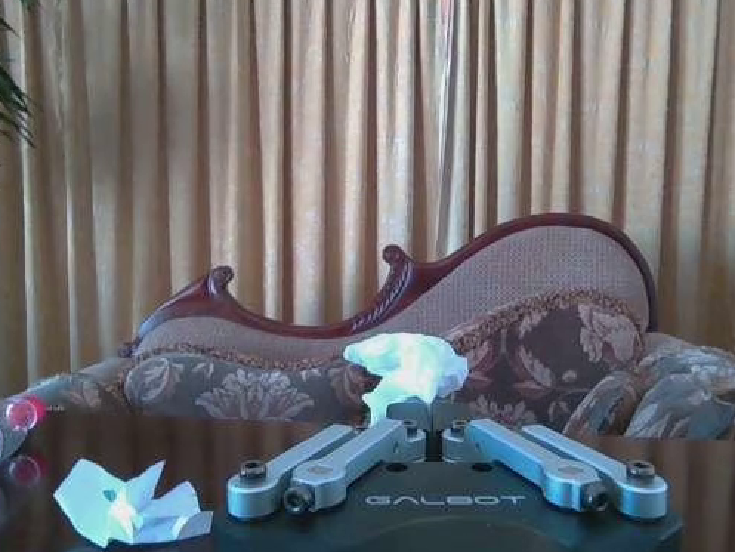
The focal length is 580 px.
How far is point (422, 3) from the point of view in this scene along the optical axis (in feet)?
7.447

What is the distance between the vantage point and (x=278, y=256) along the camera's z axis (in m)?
2.428

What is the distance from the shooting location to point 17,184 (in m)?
2.547

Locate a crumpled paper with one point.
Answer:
(407,369)

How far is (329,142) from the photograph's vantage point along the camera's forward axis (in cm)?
236.5

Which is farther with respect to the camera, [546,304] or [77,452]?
[546,304]

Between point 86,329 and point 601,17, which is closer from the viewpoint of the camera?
point 601,17

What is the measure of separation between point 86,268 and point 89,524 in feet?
7.689

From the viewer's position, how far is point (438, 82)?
7.505ft

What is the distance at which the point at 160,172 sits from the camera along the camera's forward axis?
248.0cm

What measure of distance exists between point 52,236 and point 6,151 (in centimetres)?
39.8

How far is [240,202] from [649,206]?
65.41 inches

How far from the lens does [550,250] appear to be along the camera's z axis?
5.671 feet

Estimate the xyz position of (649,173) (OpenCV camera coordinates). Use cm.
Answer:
(112.6, -40.7, 224.1)

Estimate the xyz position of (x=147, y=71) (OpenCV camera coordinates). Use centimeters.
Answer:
(-90.9, -84.7, 243.8)

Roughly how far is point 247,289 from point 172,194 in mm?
513

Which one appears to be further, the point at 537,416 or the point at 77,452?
the point at 537,416

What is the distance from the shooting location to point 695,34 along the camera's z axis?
7.177 ft
